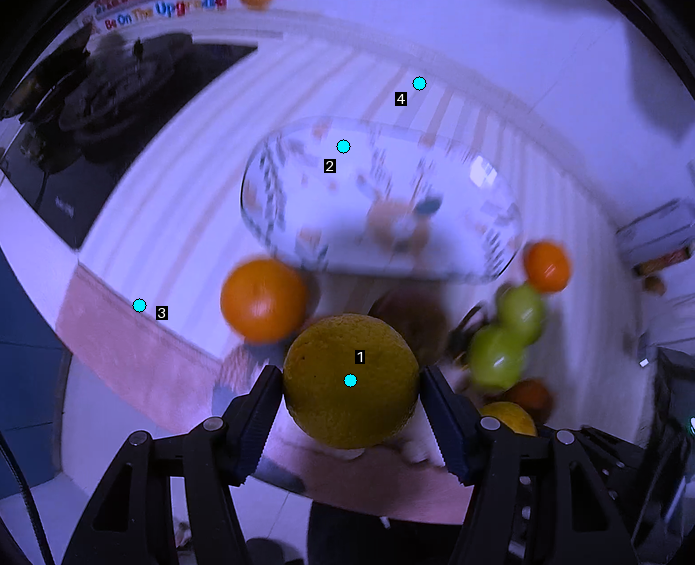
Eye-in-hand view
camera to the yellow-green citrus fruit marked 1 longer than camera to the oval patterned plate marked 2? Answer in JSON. {"result": false}
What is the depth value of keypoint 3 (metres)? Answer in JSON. {"result_m": 0.201}
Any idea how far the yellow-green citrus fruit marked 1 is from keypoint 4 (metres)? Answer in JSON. {"result_m": 0.428}
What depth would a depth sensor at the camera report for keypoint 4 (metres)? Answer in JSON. {"result_m": 0.329}
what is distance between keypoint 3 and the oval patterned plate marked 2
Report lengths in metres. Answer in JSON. {"result_m": 0.254}
